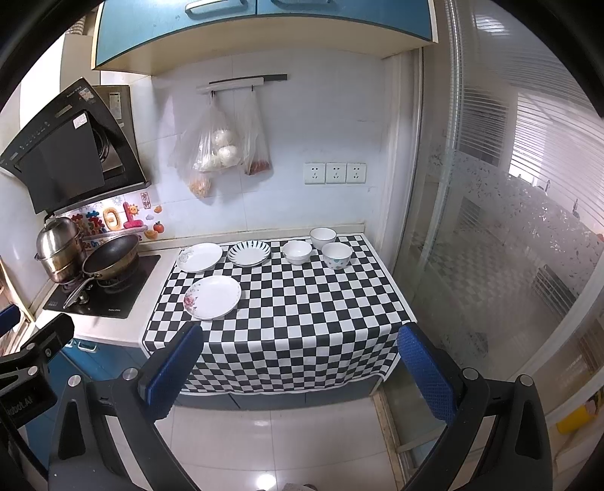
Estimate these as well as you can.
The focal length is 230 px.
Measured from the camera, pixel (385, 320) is 67.1 cm away.
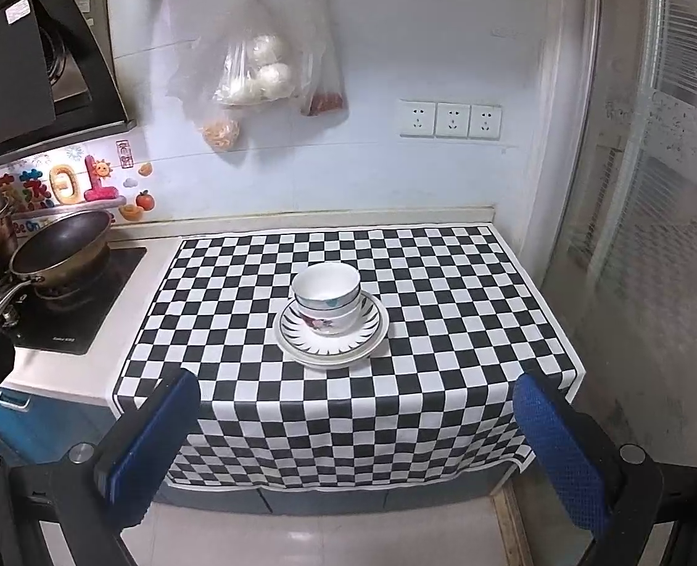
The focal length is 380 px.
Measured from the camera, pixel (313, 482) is 75.6 cm away.
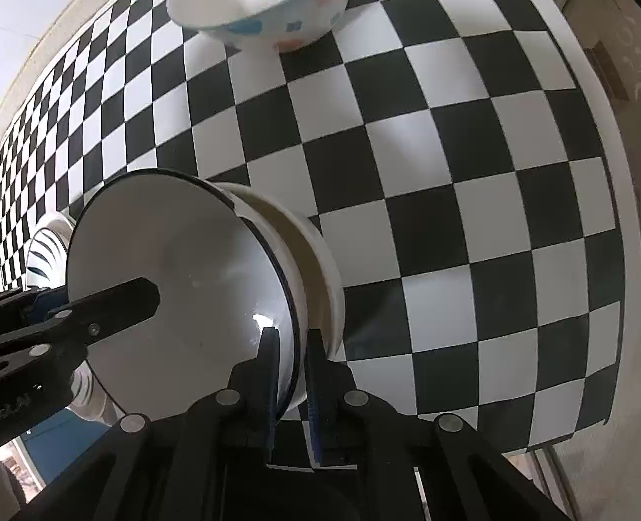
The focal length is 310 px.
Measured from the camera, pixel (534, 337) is 15.2 cm away.
